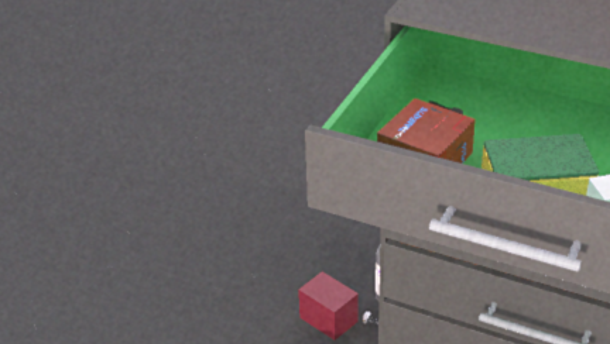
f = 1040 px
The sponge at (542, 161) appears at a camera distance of one hundred twelve centimetres.
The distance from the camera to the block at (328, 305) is one hundred fifty-seven centimetres.
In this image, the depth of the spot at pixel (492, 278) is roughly one hundred thirty-eight centimetres.
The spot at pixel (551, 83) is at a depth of one hundred twenty-eight centimetres.
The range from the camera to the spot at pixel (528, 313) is one hundred thirty-nine centimetres.
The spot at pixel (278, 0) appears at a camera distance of two hundred forty-seven centimetres.
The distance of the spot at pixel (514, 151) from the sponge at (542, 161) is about three centimetres.
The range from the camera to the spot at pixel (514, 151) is one hundred fourteen centimetres.
